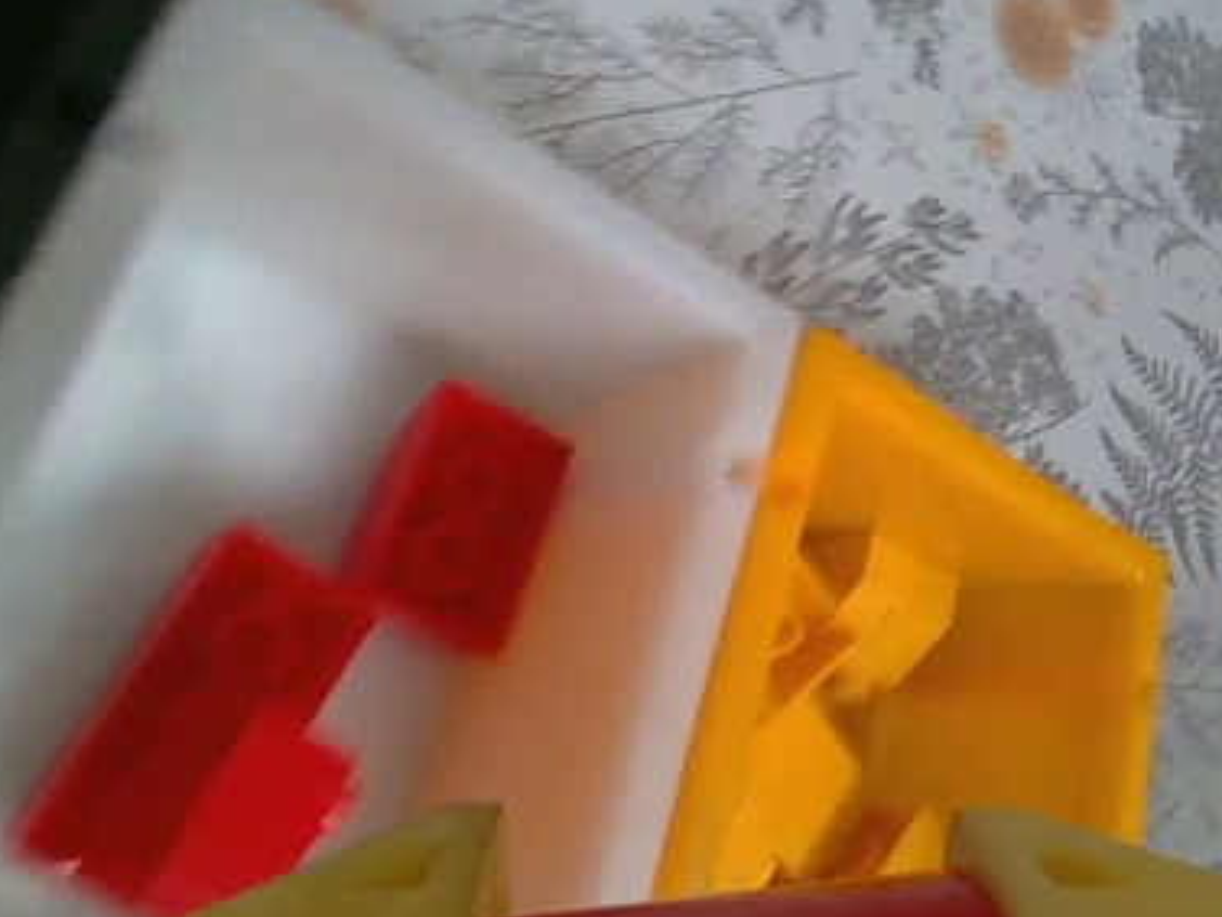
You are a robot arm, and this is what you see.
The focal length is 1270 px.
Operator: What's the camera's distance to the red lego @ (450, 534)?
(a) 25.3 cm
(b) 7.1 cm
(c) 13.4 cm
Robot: a
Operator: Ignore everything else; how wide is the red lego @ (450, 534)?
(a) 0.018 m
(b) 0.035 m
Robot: b
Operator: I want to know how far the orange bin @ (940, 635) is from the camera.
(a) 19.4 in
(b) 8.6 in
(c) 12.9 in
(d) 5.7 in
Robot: c
